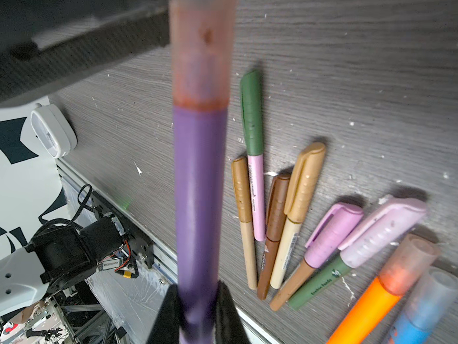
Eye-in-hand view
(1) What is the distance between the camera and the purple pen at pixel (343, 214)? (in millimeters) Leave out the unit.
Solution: 145
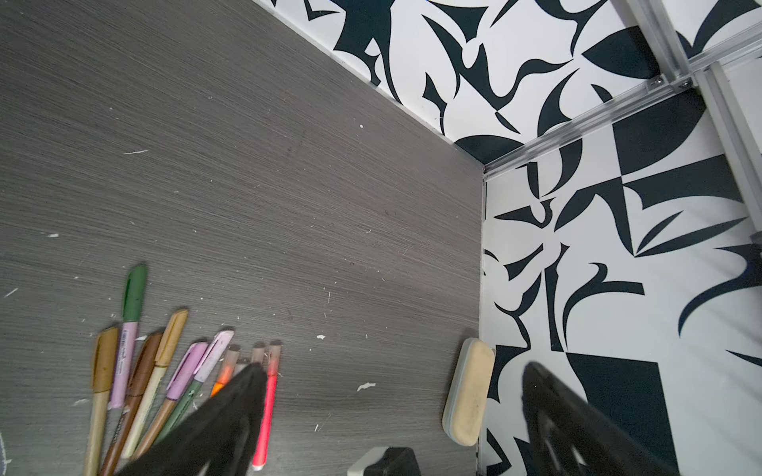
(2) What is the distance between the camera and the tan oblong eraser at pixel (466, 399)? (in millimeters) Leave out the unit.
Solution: 500
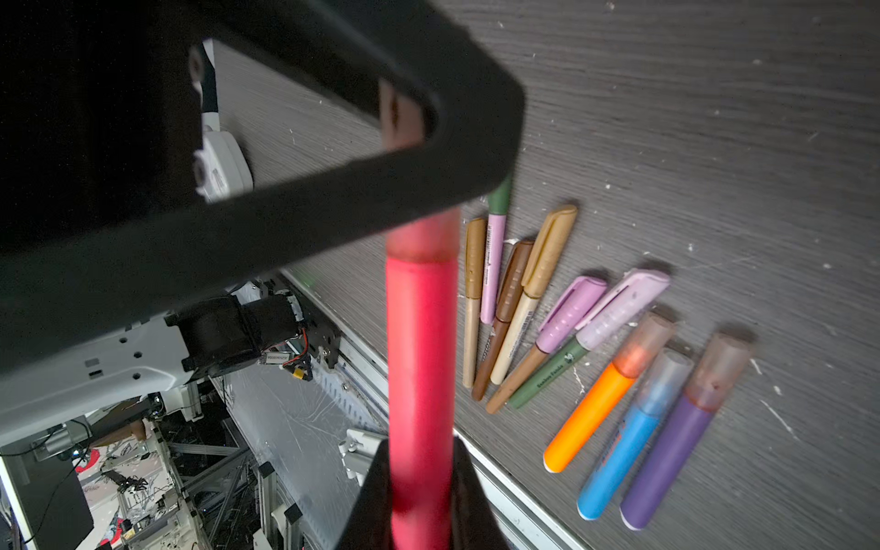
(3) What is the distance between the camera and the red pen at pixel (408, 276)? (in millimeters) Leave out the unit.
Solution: 57
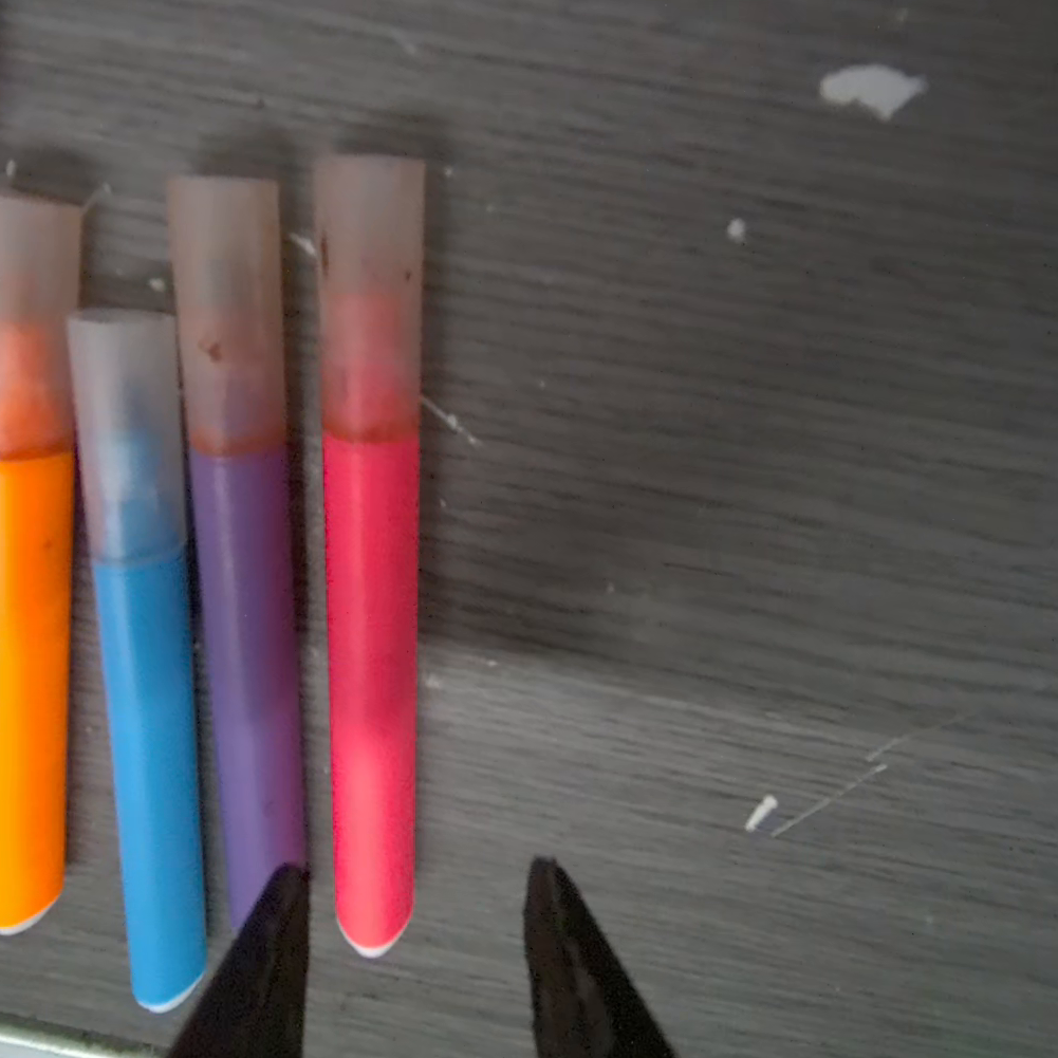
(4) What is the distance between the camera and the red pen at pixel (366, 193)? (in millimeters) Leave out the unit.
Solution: 97
